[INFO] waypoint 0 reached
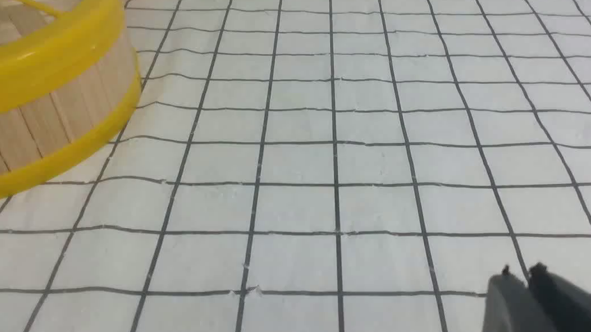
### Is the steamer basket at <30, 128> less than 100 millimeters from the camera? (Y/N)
N

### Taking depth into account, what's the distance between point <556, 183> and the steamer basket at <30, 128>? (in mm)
317 millimeters

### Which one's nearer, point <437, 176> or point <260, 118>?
point <437, 176>

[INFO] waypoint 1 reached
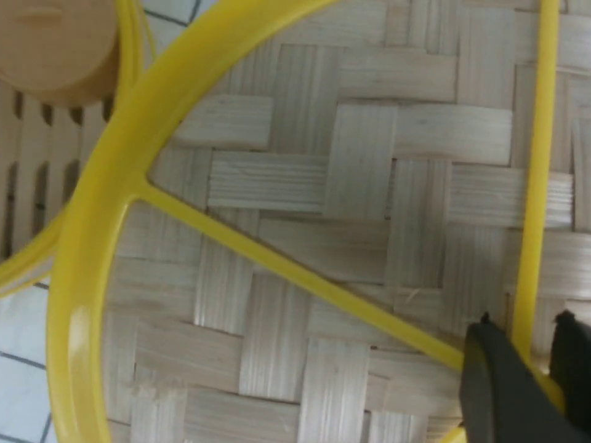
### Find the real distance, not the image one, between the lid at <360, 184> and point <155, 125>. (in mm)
56 millimeters

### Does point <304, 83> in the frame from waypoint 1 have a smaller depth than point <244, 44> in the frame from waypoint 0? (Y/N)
Y

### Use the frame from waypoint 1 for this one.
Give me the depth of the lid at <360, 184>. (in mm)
145 millimeters

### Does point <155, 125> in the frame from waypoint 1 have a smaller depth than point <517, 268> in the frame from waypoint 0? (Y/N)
Y

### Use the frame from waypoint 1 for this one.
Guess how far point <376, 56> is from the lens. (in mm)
147 millimeters

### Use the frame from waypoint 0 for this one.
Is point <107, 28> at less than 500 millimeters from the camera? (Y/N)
Y

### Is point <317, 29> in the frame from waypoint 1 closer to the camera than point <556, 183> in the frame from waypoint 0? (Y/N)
Y

